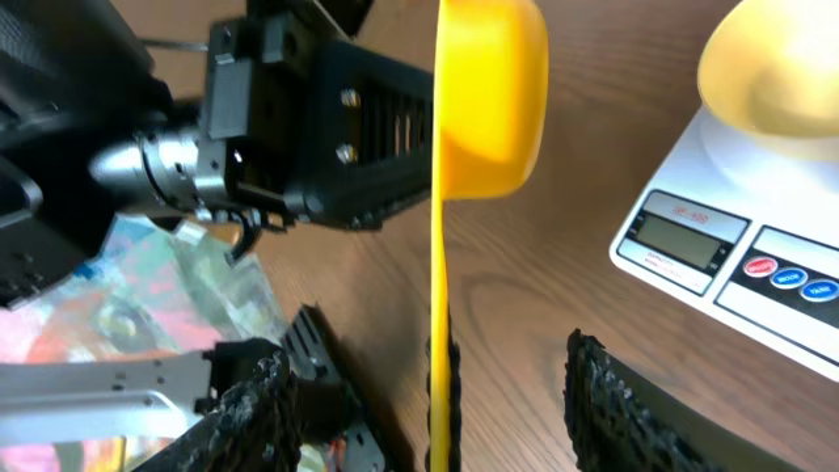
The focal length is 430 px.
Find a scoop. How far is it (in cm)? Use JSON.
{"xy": [490, 64], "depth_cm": 10.1}
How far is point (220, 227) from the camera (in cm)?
89.2
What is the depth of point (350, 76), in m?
0.158
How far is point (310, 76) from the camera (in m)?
0.159
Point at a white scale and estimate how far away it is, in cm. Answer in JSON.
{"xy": [726, 237], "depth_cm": 26.4}
